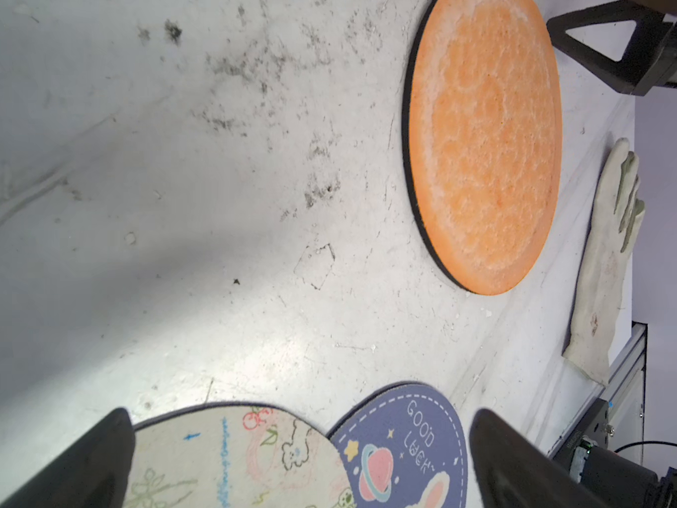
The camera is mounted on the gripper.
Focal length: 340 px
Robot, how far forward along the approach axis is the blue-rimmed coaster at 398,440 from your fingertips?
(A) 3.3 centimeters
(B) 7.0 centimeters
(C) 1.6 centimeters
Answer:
B
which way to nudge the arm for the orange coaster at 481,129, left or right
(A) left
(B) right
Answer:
B
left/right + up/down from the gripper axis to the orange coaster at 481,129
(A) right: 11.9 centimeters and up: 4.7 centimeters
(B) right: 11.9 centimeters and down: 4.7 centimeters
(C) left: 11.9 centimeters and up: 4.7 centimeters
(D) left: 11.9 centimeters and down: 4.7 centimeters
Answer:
A
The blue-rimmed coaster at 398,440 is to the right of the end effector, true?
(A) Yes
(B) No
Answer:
A
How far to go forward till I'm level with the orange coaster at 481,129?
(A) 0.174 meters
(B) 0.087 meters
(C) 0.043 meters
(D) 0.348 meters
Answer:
A
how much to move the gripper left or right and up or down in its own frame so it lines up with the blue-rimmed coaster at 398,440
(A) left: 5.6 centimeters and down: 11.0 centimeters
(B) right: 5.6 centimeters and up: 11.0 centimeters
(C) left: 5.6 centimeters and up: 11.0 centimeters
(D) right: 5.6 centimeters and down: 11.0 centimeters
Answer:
D
